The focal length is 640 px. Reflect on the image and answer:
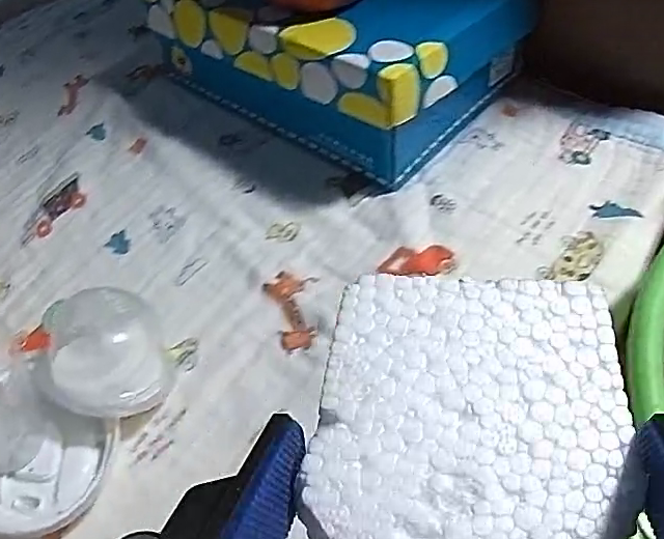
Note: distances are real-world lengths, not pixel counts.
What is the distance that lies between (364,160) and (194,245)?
0.357 feet

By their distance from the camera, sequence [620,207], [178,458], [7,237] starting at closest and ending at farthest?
[178,458], [620,207], [7,237]

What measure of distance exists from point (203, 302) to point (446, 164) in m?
0.164

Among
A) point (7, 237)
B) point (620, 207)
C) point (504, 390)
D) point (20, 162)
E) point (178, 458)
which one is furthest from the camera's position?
point (20, 162)

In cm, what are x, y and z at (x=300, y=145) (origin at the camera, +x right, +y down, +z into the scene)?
(-2.2, -7.9, 40.6)

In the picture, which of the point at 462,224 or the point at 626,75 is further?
the point at 626,75

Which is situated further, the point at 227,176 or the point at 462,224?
the point at 227,176

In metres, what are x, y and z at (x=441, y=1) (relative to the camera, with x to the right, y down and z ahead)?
(0.060, -0.159, 0.352)

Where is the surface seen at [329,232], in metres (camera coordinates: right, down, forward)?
(-0.002, -0.020, 0.352)

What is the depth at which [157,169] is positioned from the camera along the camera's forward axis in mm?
399

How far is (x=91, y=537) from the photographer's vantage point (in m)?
0.250

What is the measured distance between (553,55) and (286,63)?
0.199 meters

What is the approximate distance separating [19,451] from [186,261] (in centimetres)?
13.7

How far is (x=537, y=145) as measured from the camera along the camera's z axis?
0.385m

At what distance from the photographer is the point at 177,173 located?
0.395 metres

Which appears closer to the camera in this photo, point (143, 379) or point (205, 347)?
point (143, 379)

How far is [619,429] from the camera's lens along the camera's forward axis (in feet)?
0.347

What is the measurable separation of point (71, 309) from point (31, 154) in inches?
7.19

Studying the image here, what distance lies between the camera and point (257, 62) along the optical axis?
36.0 cm

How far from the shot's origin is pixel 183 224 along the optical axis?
0.365m

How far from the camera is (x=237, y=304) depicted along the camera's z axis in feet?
1.068

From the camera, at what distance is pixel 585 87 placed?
0.418 metres

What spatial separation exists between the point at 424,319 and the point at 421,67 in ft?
0.727
